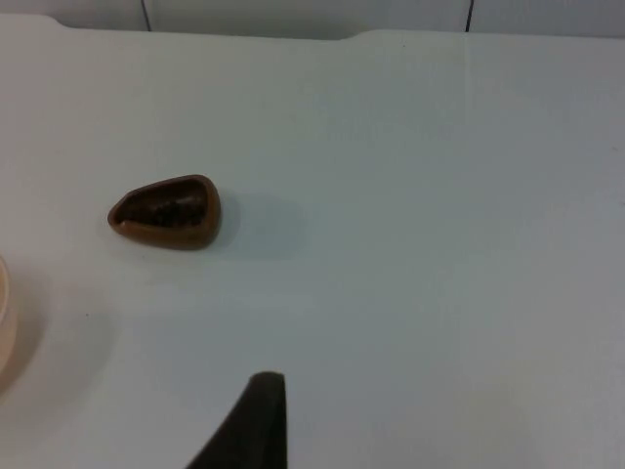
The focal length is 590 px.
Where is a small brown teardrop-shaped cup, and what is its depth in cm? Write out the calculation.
Location: (174, 214)
Opposite edges: (109, 212), (220, 212)
Size in the image = 220 - 109 = 111 px
Actual size: about 9.3 cm
Distance = focal length * actual size / size in the image = 590 * 9.3 / 111 = 49.4 cm
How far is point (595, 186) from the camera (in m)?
0.542
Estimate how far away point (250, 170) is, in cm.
57.1
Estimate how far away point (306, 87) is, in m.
0.655
